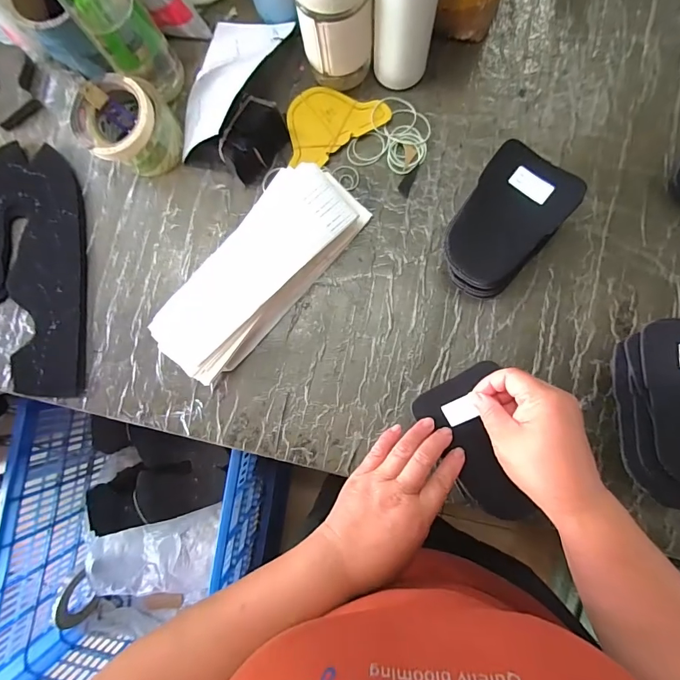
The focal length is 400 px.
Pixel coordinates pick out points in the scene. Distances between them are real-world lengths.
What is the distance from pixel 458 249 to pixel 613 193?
0.733ft

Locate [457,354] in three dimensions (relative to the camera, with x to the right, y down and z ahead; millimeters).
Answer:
(138, 16, 475)

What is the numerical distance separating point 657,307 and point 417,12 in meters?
0.410

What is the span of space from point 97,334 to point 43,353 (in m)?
0.069

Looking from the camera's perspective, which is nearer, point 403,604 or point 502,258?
point 403,604

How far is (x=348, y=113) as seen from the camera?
1.627ft

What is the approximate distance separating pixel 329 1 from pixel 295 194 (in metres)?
0.180

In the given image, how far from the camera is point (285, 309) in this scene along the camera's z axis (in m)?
0.494

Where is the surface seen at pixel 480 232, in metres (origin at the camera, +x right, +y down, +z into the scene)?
(0.142, -0.109, 0.408)

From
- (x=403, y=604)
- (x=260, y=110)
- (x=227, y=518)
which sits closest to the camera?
(x=403, y=604)

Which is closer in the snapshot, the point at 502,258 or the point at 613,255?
the point at 502,258

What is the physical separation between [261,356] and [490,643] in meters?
0.354

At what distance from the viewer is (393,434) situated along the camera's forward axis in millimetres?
383

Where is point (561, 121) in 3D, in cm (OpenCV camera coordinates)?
(26.4, -26.1, 48.5)

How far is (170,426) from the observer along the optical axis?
492 millimetres

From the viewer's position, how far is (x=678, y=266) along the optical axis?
462mm

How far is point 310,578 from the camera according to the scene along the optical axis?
32.7cm

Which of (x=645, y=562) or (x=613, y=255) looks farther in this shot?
(x=613, y=255)

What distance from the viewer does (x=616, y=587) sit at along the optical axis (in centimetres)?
27.5

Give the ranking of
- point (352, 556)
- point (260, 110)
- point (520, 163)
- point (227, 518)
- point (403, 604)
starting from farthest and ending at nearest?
point (227, 518) → point (260, 110) → point (520, 163) → point (352, 556) → point (403, 604)

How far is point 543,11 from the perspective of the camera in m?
0.492

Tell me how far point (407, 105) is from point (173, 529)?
2.880 feet

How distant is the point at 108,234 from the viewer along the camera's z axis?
1.706 ft
